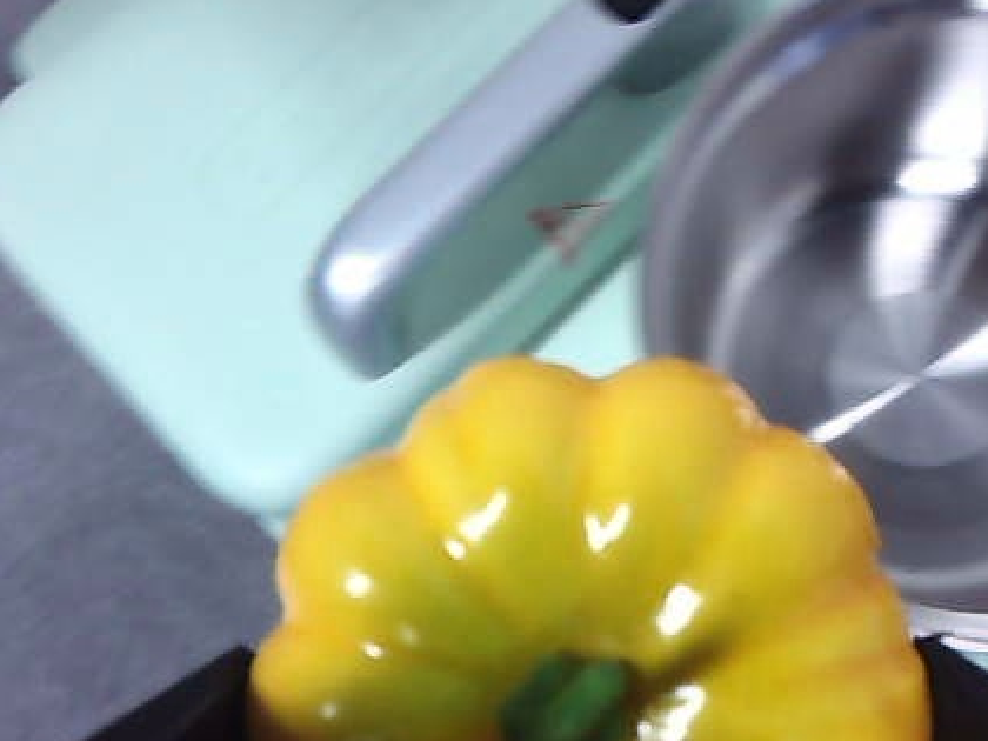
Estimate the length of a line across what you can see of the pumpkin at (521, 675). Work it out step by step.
True size ≈ 6.6 cm
Edges: (252, 675), (923, 675)
Size in the image = 923 - 252 = 671 px
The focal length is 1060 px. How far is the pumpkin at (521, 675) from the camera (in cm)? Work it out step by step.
Depth = focal length * true size / size in the image = 1060 * 6.6 / 671 = 10.4 cm
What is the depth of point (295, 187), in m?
0.305
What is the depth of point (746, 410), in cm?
11.1
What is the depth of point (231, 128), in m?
0.312
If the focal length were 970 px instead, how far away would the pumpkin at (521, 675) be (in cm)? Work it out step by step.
Depth = focal length * true size / size in the image = 970 * 6.6 / 671 = 9.5 cm
